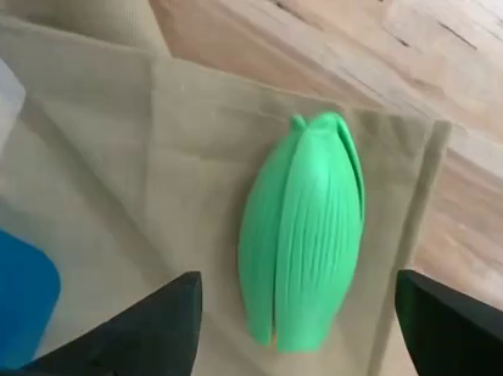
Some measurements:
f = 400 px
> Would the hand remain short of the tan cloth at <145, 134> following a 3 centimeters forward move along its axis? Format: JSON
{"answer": true}
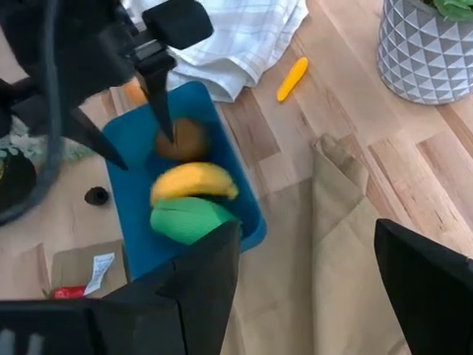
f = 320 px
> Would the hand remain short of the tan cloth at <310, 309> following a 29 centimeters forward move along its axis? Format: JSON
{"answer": false}
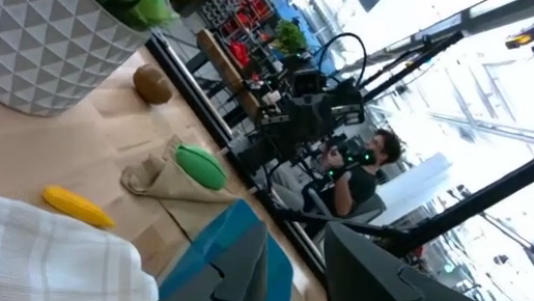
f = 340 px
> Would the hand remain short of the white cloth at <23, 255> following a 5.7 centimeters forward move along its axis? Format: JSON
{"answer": true}
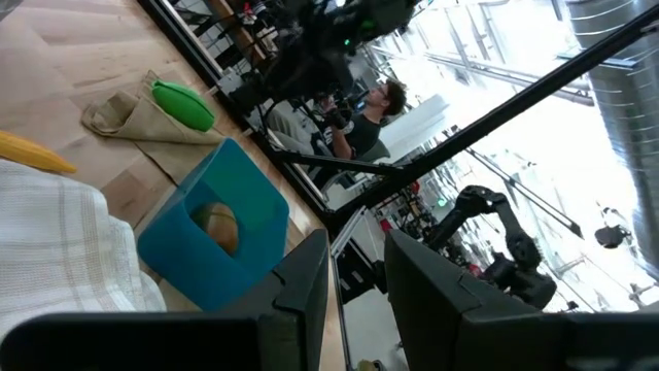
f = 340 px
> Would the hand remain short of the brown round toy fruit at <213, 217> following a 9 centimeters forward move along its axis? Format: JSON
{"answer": true}
